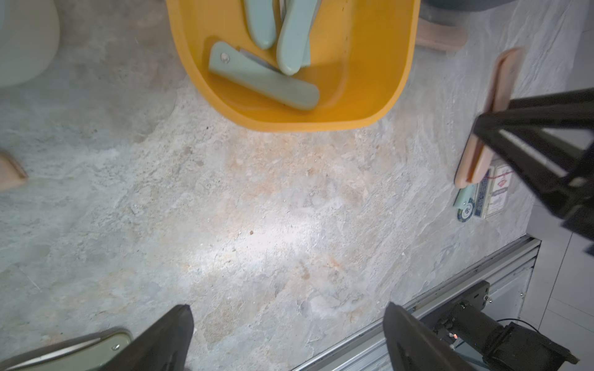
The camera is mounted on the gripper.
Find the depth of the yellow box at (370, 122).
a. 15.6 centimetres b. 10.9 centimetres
a. 15.6 centimetres
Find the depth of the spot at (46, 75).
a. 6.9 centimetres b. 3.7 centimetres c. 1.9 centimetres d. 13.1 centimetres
d. 13.1 centimetres
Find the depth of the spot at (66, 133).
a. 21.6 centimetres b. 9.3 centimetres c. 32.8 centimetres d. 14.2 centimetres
d. 14.2 centimetres
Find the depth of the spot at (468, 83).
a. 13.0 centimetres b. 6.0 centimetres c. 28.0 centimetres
c. 28.0 centimetres
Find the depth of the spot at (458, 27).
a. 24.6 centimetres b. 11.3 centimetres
a. 24.6 centimetres
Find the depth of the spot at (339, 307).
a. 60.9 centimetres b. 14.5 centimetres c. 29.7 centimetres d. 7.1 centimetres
c. 29.7 centimetres
